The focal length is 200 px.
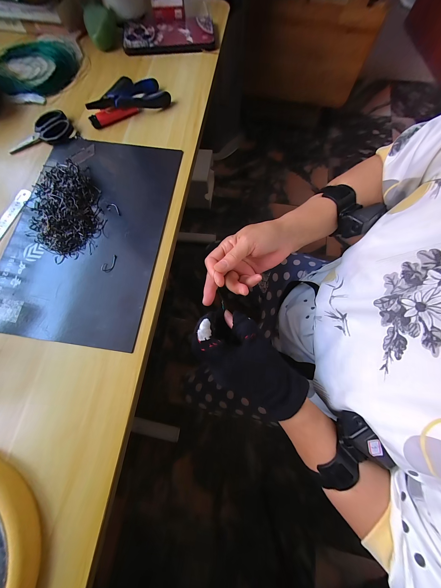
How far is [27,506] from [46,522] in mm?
24

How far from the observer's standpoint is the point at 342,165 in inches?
53.77

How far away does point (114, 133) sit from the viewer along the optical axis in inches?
12.27

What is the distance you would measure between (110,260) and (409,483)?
0.426 m

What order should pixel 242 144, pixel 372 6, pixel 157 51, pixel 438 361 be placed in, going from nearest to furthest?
pixel 438 361
pixel 157 51
pixel 372 6
pixel 242 144

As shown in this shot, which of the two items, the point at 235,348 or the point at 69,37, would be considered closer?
the point at 235,348

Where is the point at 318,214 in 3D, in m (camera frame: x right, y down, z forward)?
(0.146, -0.119, 0.294)

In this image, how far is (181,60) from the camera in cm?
36.1

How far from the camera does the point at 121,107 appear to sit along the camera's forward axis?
0.308 m

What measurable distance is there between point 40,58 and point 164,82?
0.228m

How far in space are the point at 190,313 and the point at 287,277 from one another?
67.5cm

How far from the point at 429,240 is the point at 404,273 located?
3.5 cm

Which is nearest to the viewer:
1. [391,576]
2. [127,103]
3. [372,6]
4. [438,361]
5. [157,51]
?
[438,361]

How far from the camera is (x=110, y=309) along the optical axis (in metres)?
0.242

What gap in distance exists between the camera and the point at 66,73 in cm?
34.5

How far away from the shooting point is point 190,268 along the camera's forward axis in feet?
3.682

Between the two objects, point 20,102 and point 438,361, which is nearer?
point 438,361

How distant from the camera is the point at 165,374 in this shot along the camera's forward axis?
3.181ft

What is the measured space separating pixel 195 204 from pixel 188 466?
1.329m

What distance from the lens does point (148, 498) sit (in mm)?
863

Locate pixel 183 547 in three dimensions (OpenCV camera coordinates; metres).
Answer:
(-0.157, 1.068, 0.836)

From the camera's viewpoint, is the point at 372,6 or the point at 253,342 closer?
the point at 253,342

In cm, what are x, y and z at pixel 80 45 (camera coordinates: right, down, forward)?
(-25.9, -46.0, 36.6)
